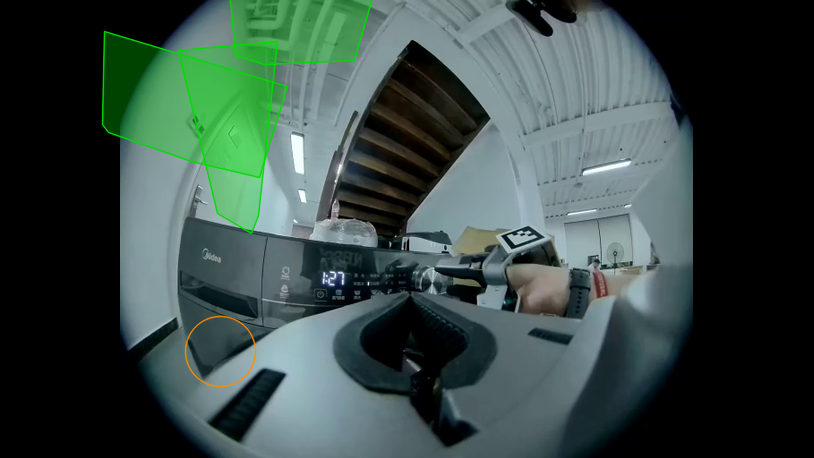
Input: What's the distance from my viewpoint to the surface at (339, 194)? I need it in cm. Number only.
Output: 163
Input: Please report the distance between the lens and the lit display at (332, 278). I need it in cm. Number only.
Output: 17
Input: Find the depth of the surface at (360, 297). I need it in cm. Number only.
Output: 19
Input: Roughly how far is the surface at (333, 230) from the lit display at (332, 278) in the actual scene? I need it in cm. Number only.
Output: 92
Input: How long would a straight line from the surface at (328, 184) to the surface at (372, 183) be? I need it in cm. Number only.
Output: 65
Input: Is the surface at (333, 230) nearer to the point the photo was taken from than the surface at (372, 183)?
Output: yep
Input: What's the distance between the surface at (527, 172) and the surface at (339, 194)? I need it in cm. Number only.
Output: 284
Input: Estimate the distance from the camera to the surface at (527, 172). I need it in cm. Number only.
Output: 165
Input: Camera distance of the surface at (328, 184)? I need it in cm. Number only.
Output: 169
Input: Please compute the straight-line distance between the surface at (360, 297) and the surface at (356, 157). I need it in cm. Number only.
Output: 152
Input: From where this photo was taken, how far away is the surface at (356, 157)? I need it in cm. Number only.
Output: 133
